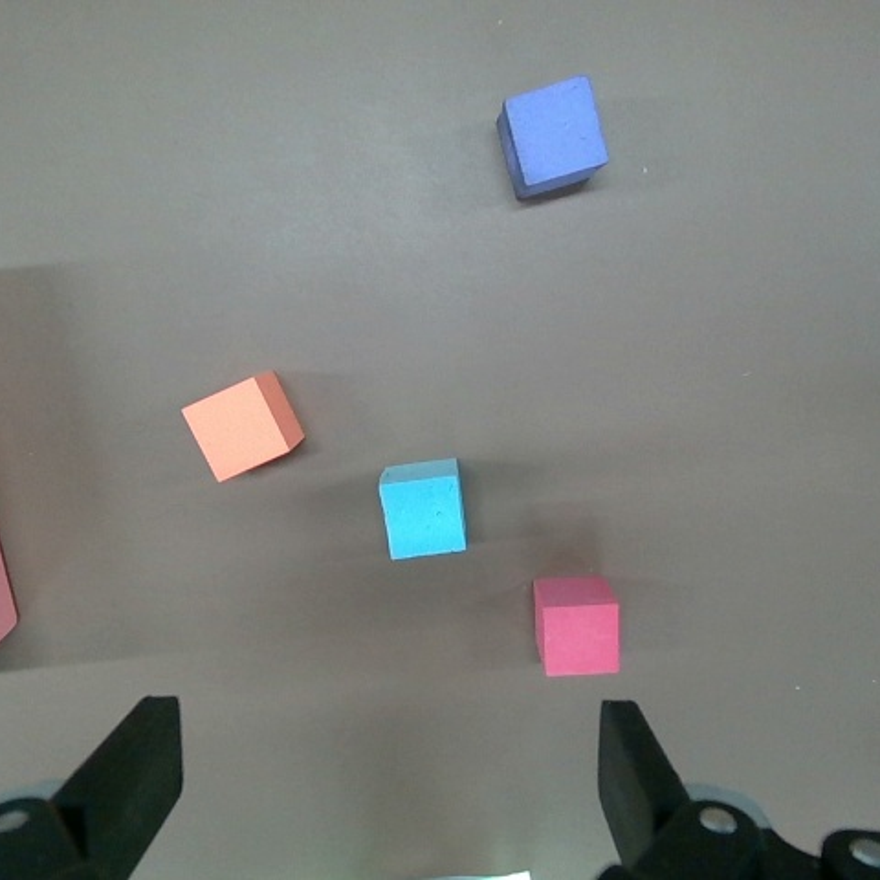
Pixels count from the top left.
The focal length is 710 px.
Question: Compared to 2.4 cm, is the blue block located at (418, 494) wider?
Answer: yes

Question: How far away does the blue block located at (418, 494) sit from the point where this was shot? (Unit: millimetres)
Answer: About 520 mm from the camera.

